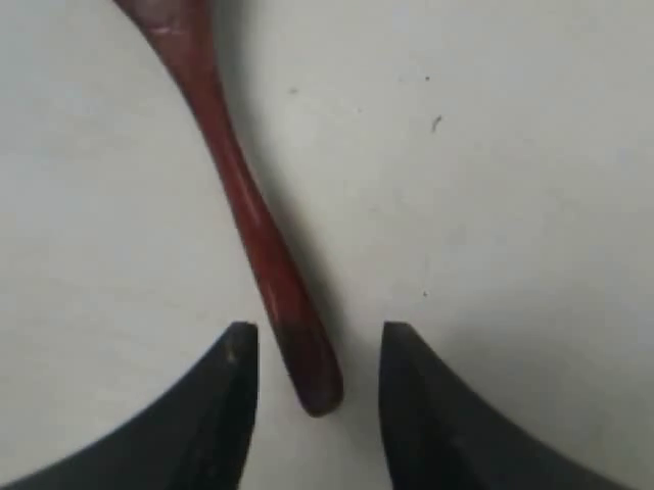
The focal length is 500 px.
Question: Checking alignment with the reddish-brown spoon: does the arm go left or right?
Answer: left

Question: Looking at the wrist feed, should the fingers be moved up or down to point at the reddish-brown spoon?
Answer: up

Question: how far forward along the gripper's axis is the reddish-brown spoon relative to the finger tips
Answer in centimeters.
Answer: 2

